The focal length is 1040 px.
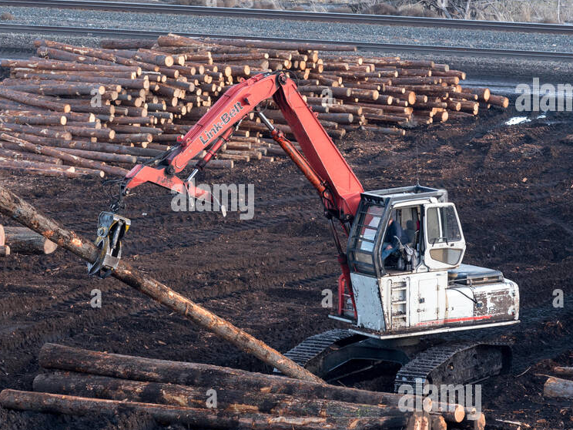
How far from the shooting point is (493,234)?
667 inches

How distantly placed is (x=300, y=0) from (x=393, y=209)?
30742 mm

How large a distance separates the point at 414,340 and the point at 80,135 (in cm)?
1119

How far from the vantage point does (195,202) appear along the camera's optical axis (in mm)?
17676

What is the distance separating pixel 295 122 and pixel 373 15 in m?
23.9

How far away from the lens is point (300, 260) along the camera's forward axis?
15.8 metres

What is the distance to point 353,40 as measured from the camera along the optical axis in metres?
29.4

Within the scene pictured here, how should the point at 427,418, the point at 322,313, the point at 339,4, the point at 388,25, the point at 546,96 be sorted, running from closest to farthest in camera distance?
the point at 427,418
the point at 322,313
the point at 546,96
the point at 388,25
the point at 339,4

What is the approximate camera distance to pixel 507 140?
73.9 ft

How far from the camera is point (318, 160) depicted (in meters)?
11.4

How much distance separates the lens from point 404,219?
11.2 metres

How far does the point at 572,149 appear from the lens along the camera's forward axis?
21744 mm

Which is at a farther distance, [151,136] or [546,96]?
[546,96]

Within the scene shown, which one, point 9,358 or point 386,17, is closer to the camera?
point 9,358

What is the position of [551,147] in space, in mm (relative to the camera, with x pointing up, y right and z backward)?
(1377, 5404, -21873)

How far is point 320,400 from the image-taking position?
961cm

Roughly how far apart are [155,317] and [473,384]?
415 cm

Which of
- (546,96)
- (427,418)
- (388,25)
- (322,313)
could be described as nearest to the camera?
(427,418)

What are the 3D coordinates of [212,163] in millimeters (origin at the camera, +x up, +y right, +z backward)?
(1022, -1483, -20798)

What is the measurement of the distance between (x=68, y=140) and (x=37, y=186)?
180cm

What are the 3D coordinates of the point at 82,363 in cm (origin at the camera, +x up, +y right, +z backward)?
(-153, -209, -1061)

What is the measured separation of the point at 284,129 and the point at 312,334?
424 inches

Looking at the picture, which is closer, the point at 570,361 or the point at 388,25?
the point at 570,361
